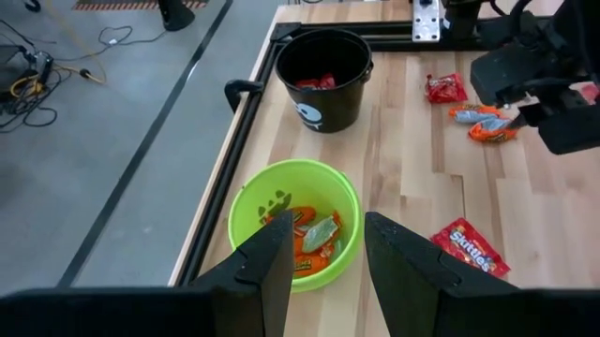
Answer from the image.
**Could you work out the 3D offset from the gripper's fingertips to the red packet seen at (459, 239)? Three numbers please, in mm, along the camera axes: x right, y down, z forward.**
(195, 70, 285)

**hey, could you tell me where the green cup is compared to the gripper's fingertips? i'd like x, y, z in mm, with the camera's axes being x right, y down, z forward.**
(-18, -3, 295)

